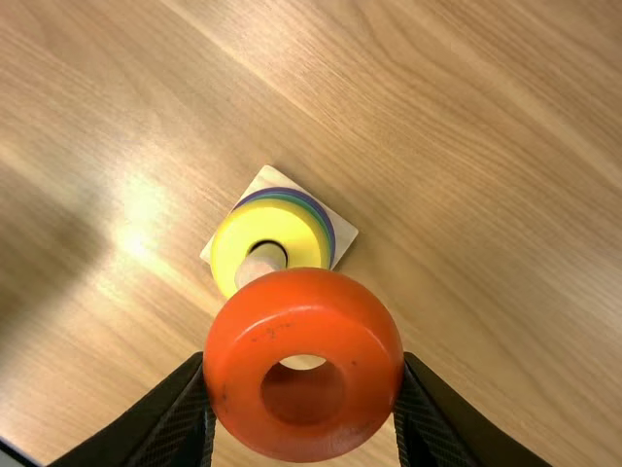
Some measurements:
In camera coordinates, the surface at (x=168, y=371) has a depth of 29.3 centimeters.
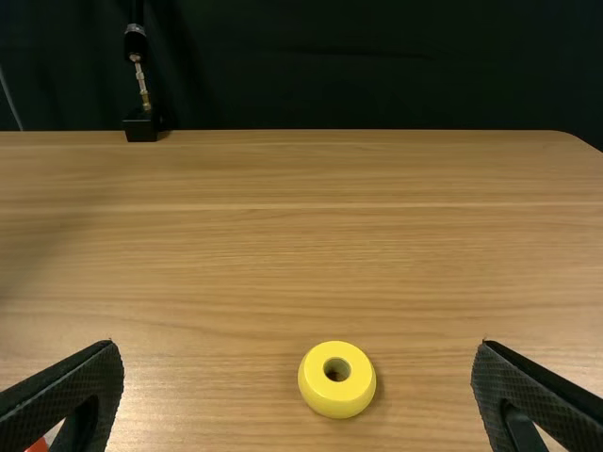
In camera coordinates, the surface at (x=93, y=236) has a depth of 37.0 centimeters.
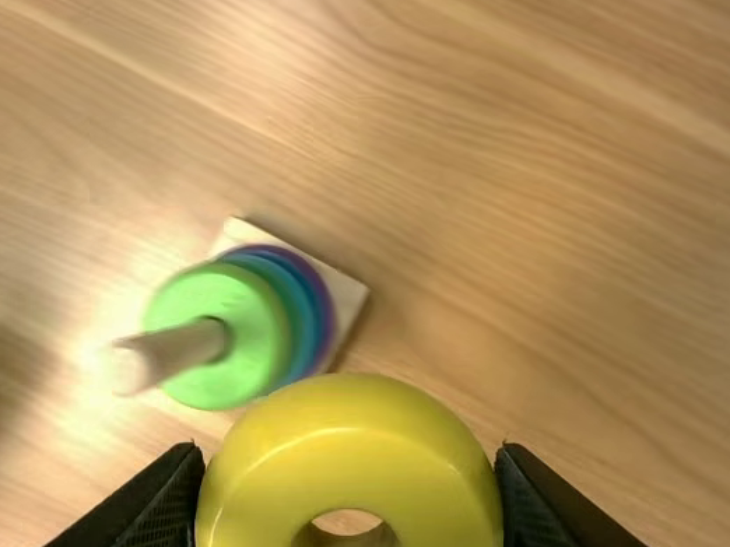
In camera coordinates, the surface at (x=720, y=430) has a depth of 31.1 centimeters.
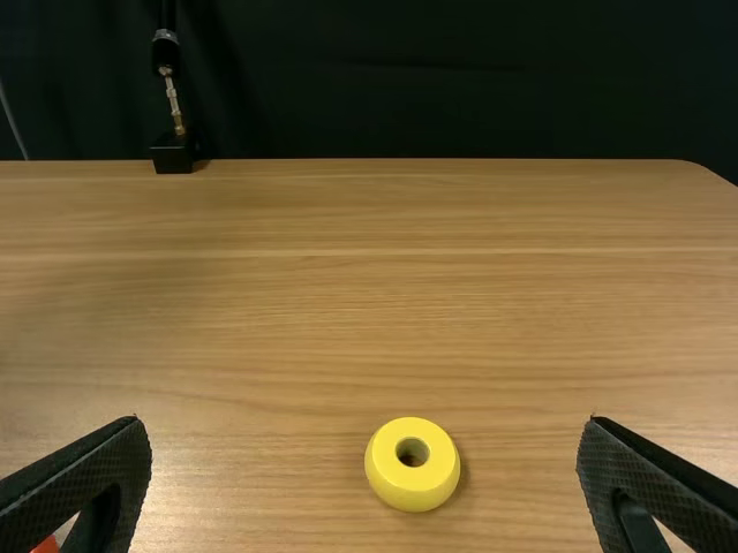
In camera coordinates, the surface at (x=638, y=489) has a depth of 7.4 centimeters.
